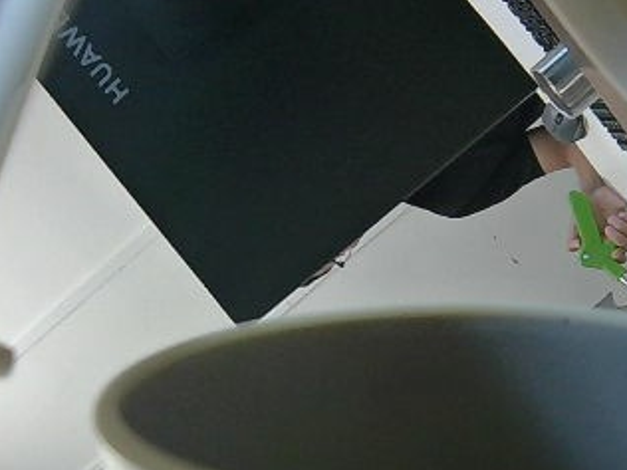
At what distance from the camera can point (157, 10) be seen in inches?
31.16

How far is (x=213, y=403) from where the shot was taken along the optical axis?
133 mm

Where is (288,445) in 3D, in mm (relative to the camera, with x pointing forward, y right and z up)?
(141, -4, -32)

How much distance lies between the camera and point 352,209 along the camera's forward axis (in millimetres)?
759

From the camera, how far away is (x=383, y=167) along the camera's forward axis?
2.490 feet

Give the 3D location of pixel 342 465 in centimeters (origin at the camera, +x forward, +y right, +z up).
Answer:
(14.4, 0.5, -3.7)

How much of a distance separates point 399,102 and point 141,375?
0.659 meters

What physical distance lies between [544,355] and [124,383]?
0.209 ft

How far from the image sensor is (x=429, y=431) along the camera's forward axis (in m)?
0.145

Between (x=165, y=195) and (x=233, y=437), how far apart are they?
2.155 ft

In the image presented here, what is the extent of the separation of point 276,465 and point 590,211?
4.517 feet

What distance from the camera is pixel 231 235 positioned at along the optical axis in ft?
2.521

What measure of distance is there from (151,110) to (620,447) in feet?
2.262

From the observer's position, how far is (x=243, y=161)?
30.42 inches

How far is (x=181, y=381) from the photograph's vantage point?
12.8cm

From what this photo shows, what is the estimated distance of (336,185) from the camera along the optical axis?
762mm

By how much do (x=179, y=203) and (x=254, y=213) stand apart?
6.4 cm

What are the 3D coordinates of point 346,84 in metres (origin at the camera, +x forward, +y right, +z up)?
(0.768, 0.028, 0.125)
